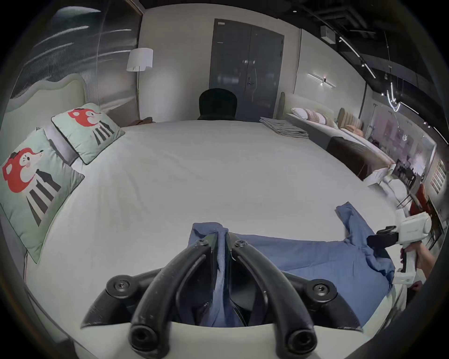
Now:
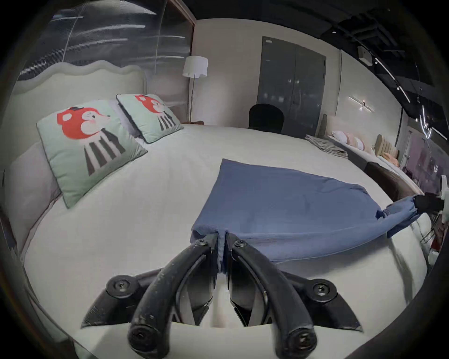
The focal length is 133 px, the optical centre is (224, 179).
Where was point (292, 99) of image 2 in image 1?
[247, 81]
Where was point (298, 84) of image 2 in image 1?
[254, 64]
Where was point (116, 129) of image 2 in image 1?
[49, 165]
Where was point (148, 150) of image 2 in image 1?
[84, 175]
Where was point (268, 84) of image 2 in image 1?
[220, 68]
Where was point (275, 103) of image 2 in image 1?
[228, 86]
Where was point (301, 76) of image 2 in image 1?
[256, 56]
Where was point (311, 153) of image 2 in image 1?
[265, 141]
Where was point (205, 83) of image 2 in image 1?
[152, 75]
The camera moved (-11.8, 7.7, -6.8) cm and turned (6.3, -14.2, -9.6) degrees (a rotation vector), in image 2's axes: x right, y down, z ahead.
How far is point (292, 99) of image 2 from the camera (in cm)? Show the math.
Same point in image 1: (247, 81)
Lens distortion: too large to triangulate
Estimated depth ≈ 214.3 cm
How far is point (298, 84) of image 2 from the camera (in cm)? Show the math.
Same point in image 1: (254, 64)
Lens distortion: too large to triangulate
Estimated depth ≈ 194.0 cm
